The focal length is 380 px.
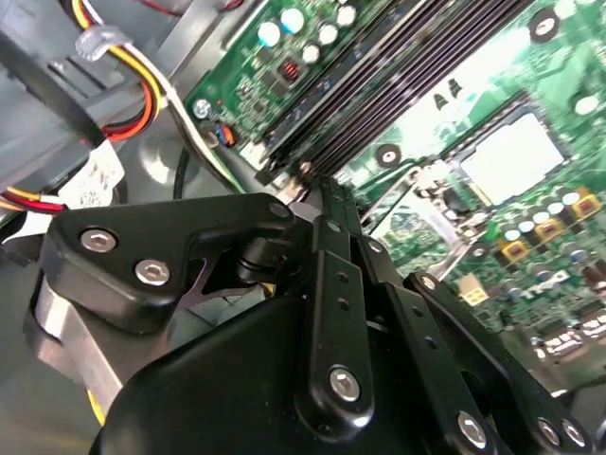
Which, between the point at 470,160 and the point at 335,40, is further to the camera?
the point at 470,160

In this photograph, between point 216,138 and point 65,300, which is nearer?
point 65,300

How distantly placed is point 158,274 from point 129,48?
10.2cm

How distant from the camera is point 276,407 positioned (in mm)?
62

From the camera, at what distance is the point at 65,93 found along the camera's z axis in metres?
0.096

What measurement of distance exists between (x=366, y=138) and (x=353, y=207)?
34mm

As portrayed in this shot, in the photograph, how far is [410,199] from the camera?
0.178m

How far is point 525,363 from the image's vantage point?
0.679ft

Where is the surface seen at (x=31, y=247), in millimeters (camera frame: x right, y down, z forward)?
(-97, 8, 133)

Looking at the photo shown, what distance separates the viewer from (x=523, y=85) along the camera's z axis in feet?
0.504

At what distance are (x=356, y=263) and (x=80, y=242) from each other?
0.077 metres

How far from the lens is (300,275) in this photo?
10.3 centimetres

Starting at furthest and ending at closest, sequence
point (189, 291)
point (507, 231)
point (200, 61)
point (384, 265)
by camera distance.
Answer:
point (507, 231) → point (200, 61) → point (384, 265) → point (189, 291)

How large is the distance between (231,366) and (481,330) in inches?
3.03

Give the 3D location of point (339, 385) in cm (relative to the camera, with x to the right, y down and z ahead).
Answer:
(0.6, 2.7, 6.3)

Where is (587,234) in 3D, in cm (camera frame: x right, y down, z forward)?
(14.7, 0.5, 19.0)

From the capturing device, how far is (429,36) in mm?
142

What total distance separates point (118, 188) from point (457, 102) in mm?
136

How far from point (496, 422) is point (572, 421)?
0.017 meters

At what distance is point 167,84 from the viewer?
0.146 m

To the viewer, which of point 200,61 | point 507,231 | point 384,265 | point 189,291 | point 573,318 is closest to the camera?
point 189,291

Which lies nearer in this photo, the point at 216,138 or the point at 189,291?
the point at 189,291

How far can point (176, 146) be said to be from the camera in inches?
7.26
